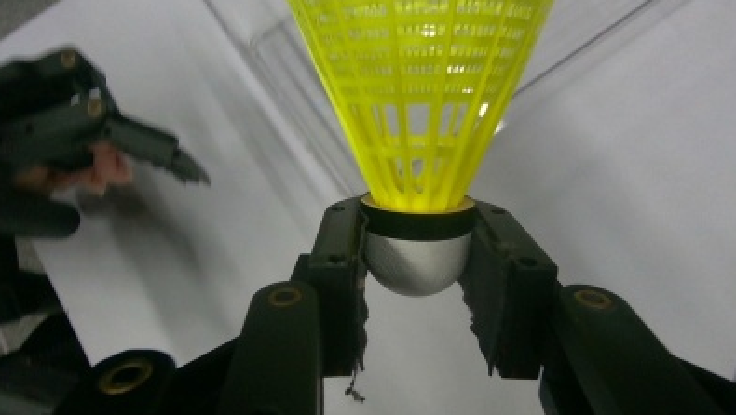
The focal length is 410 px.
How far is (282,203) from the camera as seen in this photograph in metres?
0.260

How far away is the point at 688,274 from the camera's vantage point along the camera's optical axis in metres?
0.226

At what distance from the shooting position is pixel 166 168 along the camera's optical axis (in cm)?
16.1

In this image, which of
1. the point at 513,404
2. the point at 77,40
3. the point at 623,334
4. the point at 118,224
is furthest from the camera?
the point at 77,40

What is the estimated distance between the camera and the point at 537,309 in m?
0.073

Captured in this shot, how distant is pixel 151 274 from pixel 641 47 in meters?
0.341

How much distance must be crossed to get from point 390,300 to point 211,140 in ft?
0.517

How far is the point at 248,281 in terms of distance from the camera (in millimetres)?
255

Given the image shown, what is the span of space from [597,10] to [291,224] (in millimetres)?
236

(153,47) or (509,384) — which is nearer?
(509,384)

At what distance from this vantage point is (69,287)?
0.880 ft

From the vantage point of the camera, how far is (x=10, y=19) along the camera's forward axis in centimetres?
107.3

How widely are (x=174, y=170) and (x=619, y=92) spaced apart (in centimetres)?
25.2

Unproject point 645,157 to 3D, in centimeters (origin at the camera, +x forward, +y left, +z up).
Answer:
(23.8, -16.6, 3.0)

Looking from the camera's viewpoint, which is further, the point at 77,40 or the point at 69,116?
the point at 77,40

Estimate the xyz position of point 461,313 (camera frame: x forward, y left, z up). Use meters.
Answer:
(0.238, -0.055, -0.063)

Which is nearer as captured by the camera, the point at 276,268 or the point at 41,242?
the point at 276,268

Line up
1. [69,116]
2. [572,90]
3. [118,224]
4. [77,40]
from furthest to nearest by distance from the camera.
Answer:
[77,40]
[118,224]
[572,90]
[69,116]

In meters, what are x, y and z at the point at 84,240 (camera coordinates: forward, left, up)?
(0.272, 0.189, -0.022)

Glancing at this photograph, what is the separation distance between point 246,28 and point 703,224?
1.022ft

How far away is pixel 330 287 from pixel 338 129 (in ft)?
0.663

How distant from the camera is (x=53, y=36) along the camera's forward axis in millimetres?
300

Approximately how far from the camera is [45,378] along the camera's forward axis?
162 mm
